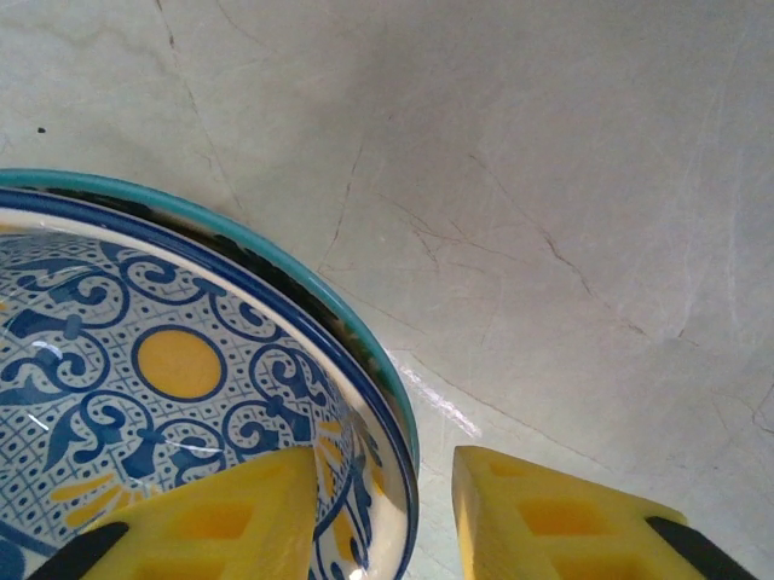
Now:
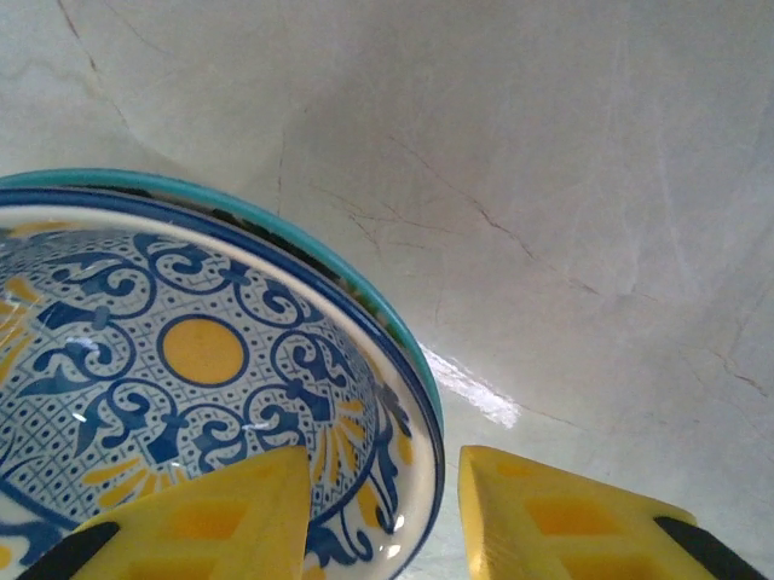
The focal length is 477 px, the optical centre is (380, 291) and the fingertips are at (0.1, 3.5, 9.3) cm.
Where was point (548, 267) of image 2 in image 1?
[603, 304]
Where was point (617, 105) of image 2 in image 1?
[702, 153]
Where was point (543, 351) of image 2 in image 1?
[582, 386]
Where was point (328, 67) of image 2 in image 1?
[422, 77]
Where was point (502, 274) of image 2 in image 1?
[556, 307]
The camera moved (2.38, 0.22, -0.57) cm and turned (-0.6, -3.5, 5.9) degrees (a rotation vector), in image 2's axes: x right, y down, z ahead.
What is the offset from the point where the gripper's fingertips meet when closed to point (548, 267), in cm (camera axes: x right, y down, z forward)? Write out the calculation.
Match in image 1: (603, 304)
Lens distortion: small
Corrected for the turn = (603, 304) rotated by (0.6, 3.5, -5.9) degrees = (639, 274)
Disparity in x = 639 − 548 = 91 px
Pixels from centre = 639 − 380 = 259 px
Depth = (focal length × move right − pixels from centre × move ahead) / disparity = (477 × 2.38 − 259 × (-0.57)) / 91 = (1135.26 − (-147.63)) / 91 = 1282.89 / 91 = 14.1 cm
Right of the camera = (x − centre x) × depth / focal length = (548 − 380) × 14.1 / 477 = 5.0 cm
Down from the camera = (y − centre y) × depth / focal length = (267 − 291) × 14.1 / 477 = -0.7 cm
Offset = (right, down, depth) − fingertips = (5.0, -0.7, 14.1) − (0.1, 3.5, 9.3) = (4.9, -4.2, 4.8) cm
Between the fingers? no
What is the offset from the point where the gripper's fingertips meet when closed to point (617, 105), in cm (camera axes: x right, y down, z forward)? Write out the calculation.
Match in image 1: (702, 153)
Lens distortion: small
Corrected for the turn = (702, 153) rotated by (0.6, 3.5, -5.9) degrees = (730, 106)
Disparity in x = 730 − 617 = 113 px
Pixels from centre = 730 − 380 = 350 px
Depth = (focal length × move right − pixels from centre × move ahead) / disparity = (477 × 2.38 − 350 × (-0.57)) / 113 = (1135.26 − (-199.5)) / 113 = 1334.76 / 113 = 11.8 cm
Right of the camera = (x − centre x) × depth / focal length = (617 − 380) × 11.8 / 477 = 5.9 cm
Down from the camera = (y − centre y) × depth / focal length = (105 − 291) × 11.8 / 477 = -4.6 cm
Offset = (right, down, depth) − fingertips = (5.9, -4.6, 11.8) − (0.1, 3.5, 9.3) = (5.8, -8.1, 2.5) cm
Between the fingers? no
